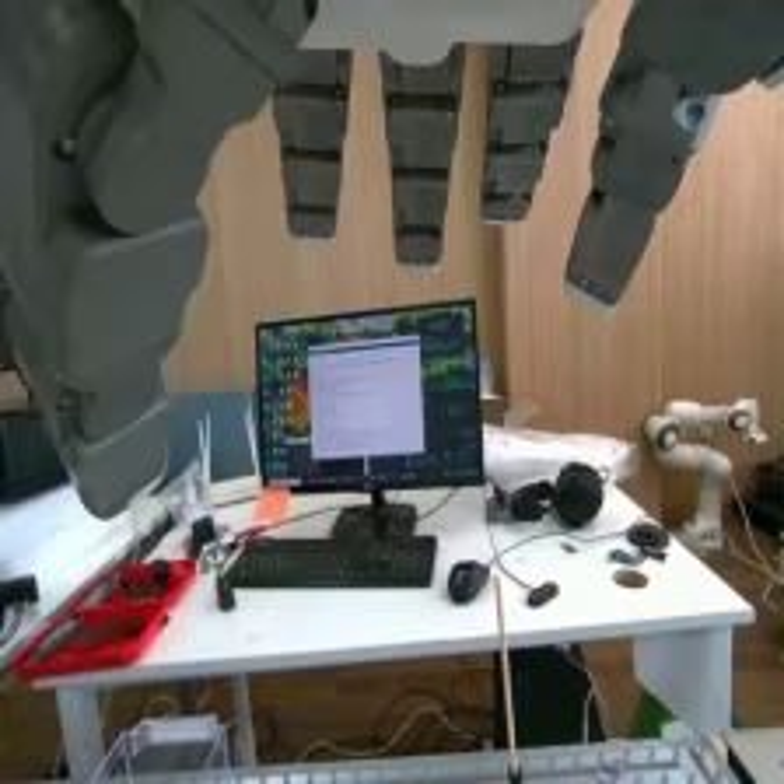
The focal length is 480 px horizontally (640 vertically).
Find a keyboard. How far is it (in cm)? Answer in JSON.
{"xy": [267, 561], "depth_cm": 104.0}
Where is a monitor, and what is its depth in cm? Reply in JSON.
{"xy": [376, 400], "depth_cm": 113.6}
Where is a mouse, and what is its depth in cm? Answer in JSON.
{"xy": [467, 579], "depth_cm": 87.2}
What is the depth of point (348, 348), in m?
1.147
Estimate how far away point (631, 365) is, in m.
2.649
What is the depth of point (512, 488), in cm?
118.0
